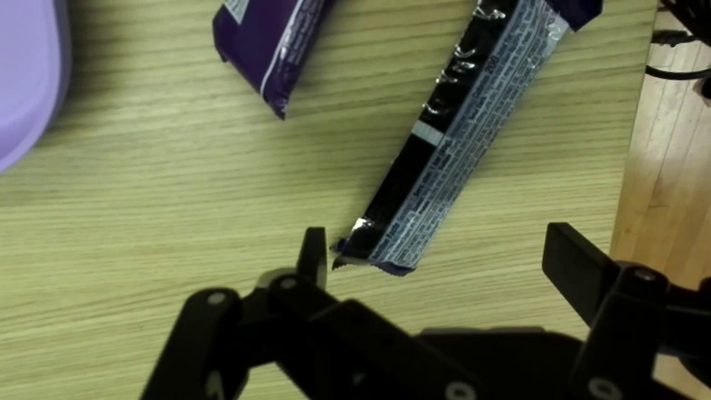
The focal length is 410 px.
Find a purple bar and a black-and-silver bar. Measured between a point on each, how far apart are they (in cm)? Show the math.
Purple bar: pixel (272, 50), depth ~ 15.3 cm
Black-and-silver bar: pixel (460, 135), depth ~ 19.3 cm
Gap in the image plane ~ 8.5 cm
Depth gap = 19.3 - 15.3 = 4.0 cm
Distance = sqrt(gap in the image plane**2 + depth gap**2) = sqrt(8.5**2 + 4.0**2) = 9.4 cm
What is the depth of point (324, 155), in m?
0.199
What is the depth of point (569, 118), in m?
0.201
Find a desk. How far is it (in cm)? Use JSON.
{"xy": [166, 223], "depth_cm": 20.7}
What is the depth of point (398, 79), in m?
0.186
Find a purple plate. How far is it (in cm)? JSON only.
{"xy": [24, 78], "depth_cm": 17.1}
